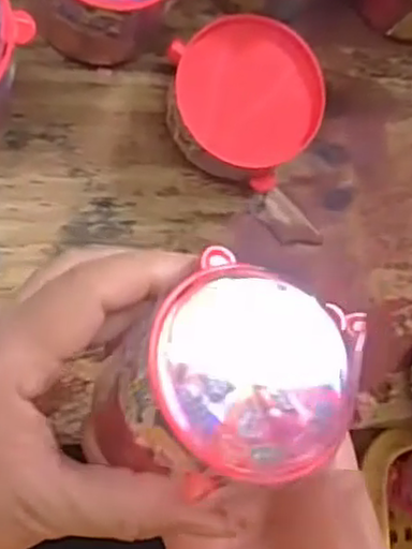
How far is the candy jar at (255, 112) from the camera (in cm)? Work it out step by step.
Edges: (254, 14), (254, 188)
Real span ≈ 8.0 cm
Apparent span = 188 − 14 = 174 px
Focal length ≈ 750 px
Depth = focal length × real span ÷ apparent span = 750 × 8.0 ÷ 174 = 34.5 cm
